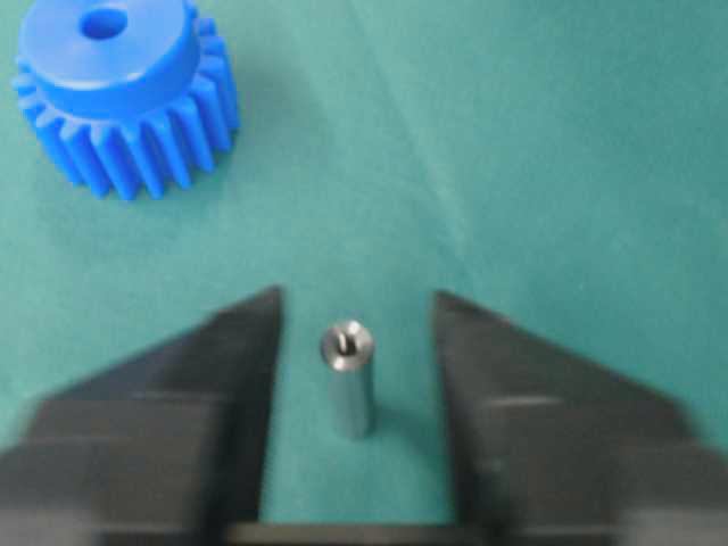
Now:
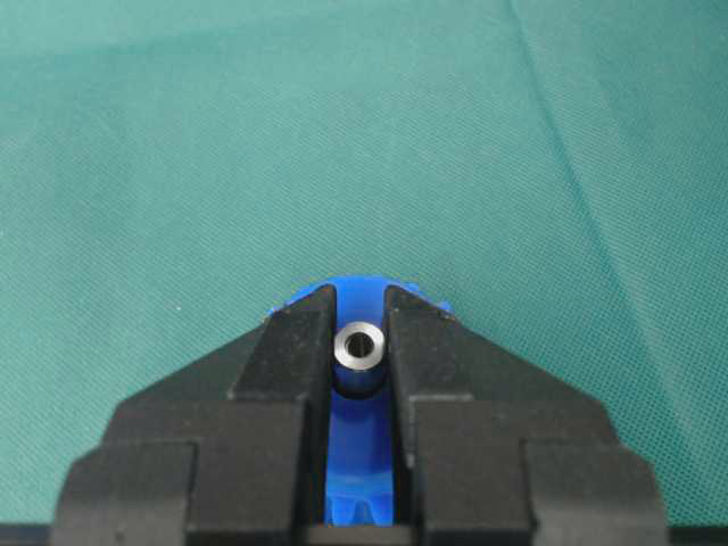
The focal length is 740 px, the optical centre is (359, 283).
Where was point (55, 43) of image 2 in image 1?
out of view
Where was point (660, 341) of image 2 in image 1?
[385, 47]
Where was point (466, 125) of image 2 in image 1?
out of view
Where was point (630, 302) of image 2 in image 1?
[364, 23]
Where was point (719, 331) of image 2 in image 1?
[431, 36]
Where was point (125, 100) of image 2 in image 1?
out of view
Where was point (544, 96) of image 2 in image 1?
out of view
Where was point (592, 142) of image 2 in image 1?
out of view
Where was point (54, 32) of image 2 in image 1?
out of view
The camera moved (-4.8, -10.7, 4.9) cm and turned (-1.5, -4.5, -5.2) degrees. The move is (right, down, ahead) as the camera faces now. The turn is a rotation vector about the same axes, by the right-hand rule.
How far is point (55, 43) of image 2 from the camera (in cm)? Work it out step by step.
In image 1: out of view, so can't triangulate
Estimated depth ~ 27.7 cm
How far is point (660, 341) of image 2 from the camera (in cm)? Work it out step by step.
In image 1: (385, 47)
Lens distortion: small
Without the rotation = (385, 47) rotated by (1.5, 4.5, 5.2) degrees = (466, 30)
Parallax in y = 30 - 341 = -311 px
Pixels from centre = 30 - 283 = -253 px
Depth = (focal length * move down - pixels from centre * move ahead) / parallax = (740 * (-10.7) - (-253) * 4.9) / (-311) = (-7918 - (-1239.7)) / (-311) = -6678.3 / (-311) = 21.5 cm
